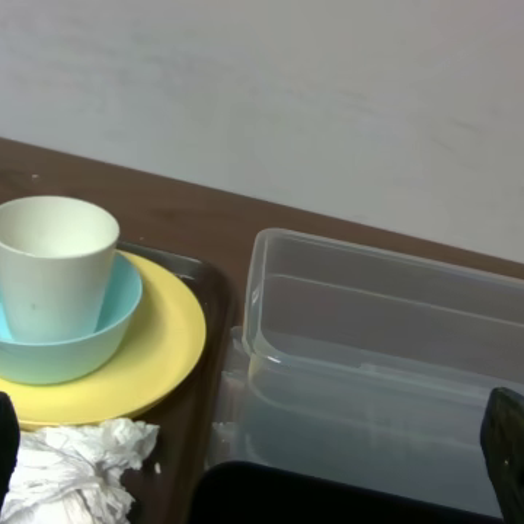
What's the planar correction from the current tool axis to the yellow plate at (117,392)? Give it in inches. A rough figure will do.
Left by 3 inches and down by 5 inches.
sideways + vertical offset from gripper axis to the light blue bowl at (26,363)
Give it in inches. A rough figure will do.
Left by 5 inches and down by 4 inches.
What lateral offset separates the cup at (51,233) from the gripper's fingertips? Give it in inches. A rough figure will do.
Left by 5 inches.
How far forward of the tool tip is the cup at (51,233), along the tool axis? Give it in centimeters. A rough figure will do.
21 centimeters.
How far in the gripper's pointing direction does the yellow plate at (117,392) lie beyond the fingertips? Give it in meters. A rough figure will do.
0.16 meters.
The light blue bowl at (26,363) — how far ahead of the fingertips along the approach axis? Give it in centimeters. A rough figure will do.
15 centimeters.
